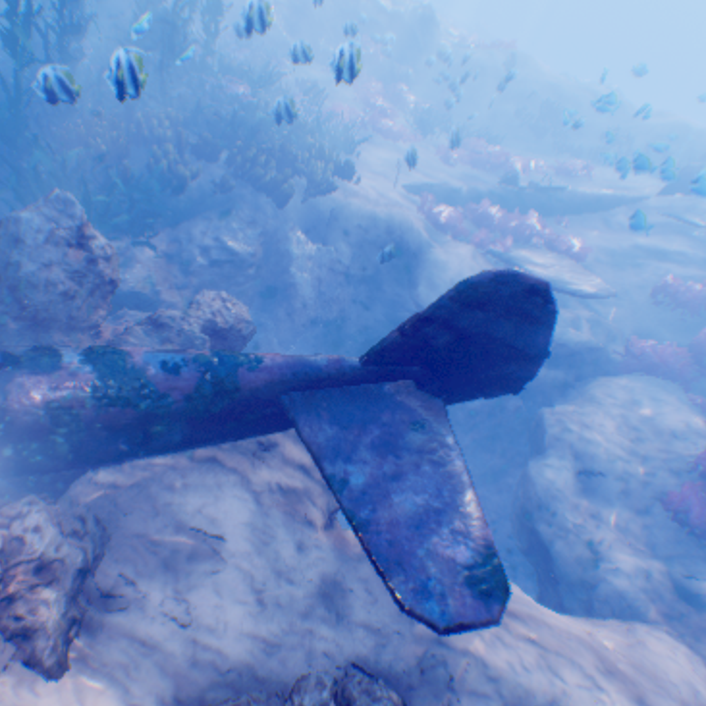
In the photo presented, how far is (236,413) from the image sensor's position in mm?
5967

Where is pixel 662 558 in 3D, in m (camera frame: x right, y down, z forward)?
(5.03, 3.35, 10.40)

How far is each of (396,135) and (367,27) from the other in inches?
332

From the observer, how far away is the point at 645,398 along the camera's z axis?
13.7 metres

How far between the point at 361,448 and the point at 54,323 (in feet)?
12.3

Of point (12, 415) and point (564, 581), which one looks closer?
point (12, 415)

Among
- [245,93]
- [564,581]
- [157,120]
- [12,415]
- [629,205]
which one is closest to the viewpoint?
[12,415]

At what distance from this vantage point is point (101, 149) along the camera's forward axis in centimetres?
1168

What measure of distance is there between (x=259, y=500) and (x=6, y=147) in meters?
9.32

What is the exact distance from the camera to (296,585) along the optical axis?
5.81 meters

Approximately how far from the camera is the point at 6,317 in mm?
6414

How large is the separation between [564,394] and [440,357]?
889cm

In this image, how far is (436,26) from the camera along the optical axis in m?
29.7

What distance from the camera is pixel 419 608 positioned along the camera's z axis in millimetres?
4570

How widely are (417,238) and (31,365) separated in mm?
11424

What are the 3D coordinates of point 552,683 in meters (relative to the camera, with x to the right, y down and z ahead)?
(1.76, 2.93, 5.62)

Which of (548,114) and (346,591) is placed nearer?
(346,591)

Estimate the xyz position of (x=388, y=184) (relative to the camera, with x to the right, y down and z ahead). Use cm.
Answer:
(101, -501, 1826)

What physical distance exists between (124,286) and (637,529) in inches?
380

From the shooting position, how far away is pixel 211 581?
5.68 metres

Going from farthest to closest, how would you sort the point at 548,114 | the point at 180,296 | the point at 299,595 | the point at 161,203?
the point at 548,114 → the point at 161,203 → the point at 180,296 → the point at 299,595

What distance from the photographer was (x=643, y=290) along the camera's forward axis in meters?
16.8
